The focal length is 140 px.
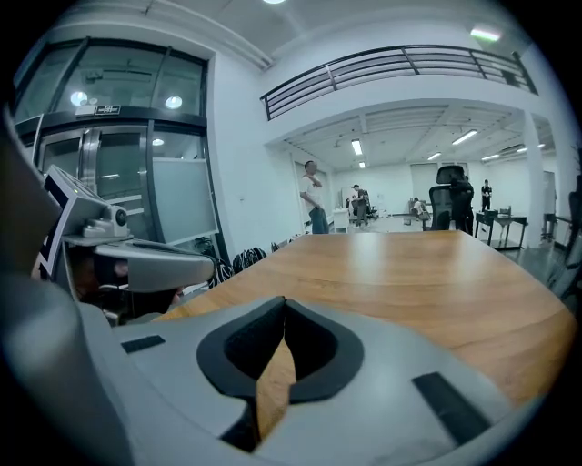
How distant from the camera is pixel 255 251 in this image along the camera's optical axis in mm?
2029

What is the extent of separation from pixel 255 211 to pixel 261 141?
1427 millimetres

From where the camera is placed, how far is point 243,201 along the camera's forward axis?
2108 millimetres

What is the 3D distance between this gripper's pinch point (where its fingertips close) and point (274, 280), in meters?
0.317

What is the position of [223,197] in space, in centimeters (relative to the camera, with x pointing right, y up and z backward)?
(-91.7, 47.7, -180.8)

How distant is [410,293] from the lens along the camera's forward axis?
227 millimetres

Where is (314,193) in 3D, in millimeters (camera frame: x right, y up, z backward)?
(429, 621, -2211)

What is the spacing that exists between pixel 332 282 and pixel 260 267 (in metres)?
0.286

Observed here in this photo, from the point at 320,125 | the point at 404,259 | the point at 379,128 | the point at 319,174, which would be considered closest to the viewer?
the point at 404,259

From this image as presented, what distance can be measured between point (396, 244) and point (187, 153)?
2.643 metres

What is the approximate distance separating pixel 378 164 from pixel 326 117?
4235 mm

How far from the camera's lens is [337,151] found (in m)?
3.710

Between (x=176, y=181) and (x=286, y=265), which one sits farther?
(x=176, y=181)

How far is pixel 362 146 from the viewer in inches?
128.95

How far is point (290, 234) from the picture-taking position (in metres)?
3.268

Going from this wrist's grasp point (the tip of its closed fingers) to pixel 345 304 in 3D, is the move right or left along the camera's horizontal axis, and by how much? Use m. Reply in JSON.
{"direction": "right", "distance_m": 0.127}

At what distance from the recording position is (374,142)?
301.8cm

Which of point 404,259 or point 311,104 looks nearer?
point 404,259

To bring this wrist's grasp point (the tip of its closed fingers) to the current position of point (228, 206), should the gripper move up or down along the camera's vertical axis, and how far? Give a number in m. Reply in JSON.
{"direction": "up", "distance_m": 0.410}

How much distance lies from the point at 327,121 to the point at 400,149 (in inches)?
131.32

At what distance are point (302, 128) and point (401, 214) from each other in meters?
5.166

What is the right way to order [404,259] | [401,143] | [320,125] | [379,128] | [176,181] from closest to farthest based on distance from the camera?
[404,259], [176,181], [320,125], [379,128], [401,143]

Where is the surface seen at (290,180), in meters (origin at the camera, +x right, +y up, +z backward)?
(0.057, 1.251, -3.309)

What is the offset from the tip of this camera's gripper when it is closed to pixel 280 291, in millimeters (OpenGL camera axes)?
(-13, -107, -238)

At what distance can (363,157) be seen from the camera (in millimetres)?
3991

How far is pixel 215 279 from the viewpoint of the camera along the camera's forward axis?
1620 millimetres

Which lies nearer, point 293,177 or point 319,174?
point 293,177
